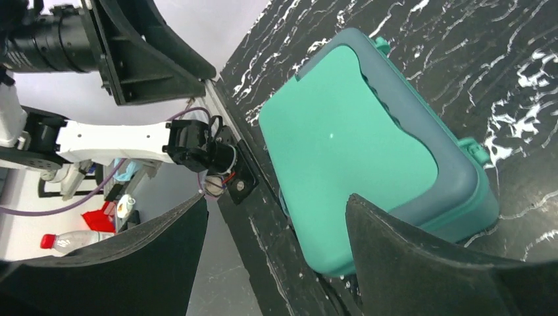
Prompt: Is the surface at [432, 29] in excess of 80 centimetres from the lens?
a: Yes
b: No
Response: b: No

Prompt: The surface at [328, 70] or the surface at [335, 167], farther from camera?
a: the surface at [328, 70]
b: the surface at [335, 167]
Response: a: the surface at [328, 70]

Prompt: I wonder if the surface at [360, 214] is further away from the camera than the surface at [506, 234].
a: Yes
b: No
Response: b: No

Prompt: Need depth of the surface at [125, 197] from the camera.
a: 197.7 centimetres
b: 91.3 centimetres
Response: b: 91.3 centimetres

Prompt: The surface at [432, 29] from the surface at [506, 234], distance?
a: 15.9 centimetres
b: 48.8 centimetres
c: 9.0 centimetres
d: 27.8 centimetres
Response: d: 27.8 centimetres

